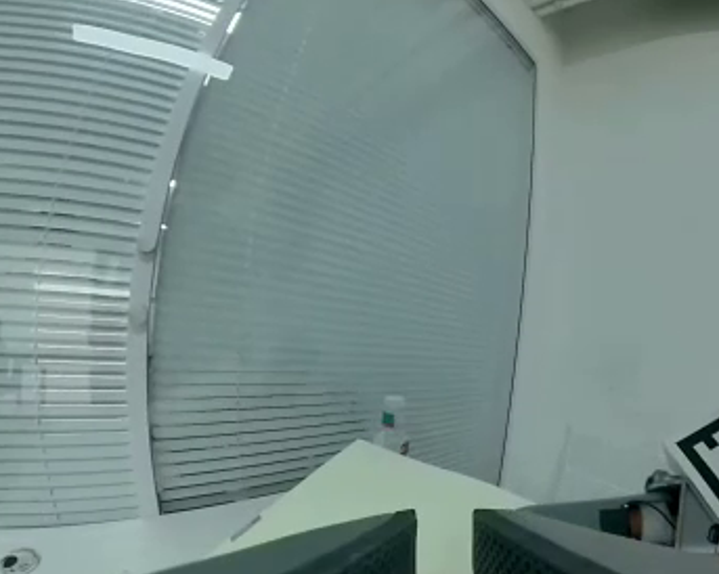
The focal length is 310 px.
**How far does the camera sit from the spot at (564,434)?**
34.1 in.

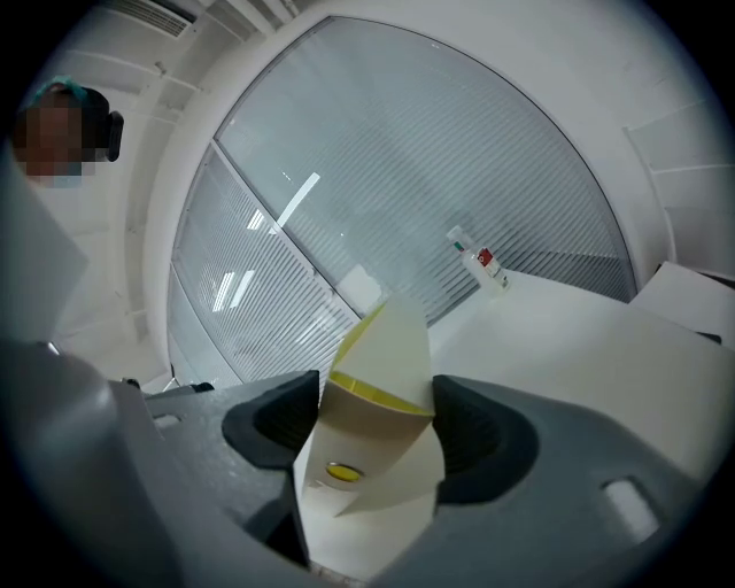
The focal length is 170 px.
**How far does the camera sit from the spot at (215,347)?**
40.9 in.

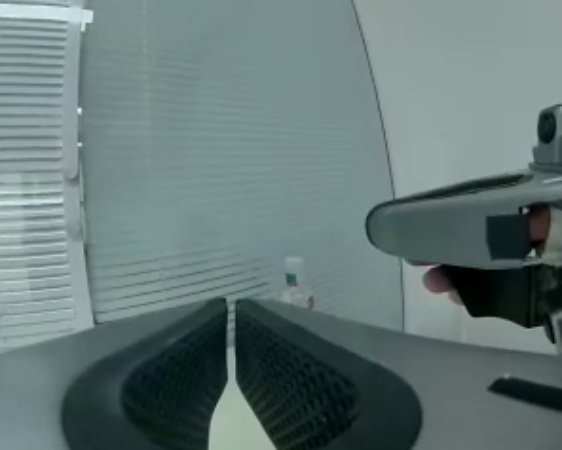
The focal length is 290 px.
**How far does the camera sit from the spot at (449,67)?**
39.2 in.

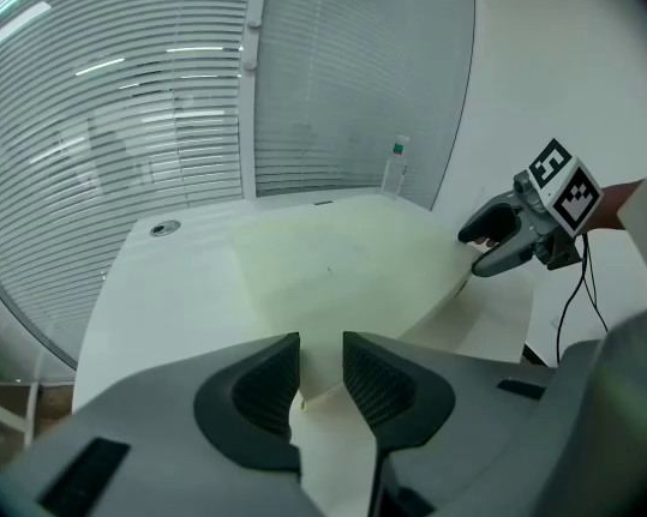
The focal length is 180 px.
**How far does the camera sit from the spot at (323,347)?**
4.5 in.

